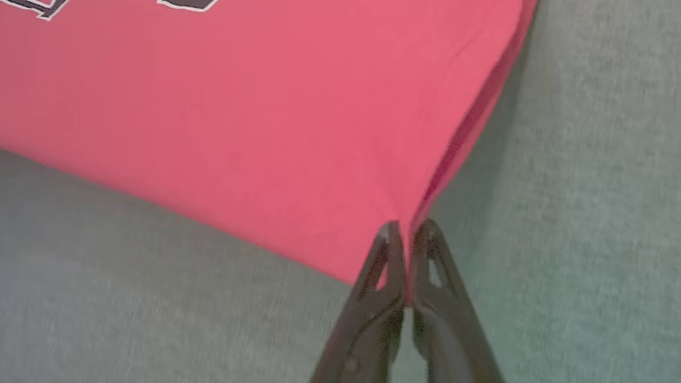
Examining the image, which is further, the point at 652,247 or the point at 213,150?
the point at 213,150

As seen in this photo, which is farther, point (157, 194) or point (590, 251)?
point (157, 194)

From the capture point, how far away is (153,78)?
209 mm

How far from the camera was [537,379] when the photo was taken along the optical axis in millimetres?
141

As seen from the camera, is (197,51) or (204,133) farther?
(197,51)

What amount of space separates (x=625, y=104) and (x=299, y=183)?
12.8 centimetres

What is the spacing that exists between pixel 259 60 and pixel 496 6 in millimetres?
102

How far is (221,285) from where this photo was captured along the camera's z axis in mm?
202

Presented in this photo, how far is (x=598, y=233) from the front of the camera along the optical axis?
0.14 m

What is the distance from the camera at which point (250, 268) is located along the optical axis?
198mm

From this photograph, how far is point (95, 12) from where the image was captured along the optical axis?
0.24 metres

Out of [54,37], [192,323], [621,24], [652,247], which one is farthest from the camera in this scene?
[54,37]

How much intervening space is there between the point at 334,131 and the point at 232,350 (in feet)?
0.34

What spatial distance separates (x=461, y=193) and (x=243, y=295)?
10.5 centimetres

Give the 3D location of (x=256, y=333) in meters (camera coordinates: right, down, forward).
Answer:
(-0.035, 0.061, 0.190)

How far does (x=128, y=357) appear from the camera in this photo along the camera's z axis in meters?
0.22

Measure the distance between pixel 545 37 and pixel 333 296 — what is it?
0.14 metres

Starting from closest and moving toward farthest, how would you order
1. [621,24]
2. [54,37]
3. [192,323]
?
[621,24], [192,323], [54,37]

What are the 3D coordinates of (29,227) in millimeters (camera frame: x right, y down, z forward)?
(-176, 21, 267)

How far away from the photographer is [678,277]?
0.429 ft

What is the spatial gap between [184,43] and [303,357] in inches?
5.95

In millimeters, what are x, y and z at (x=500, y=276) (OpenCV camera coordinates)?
(59, 32, 154)

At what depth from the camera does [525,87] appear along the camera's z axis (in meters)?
0.17
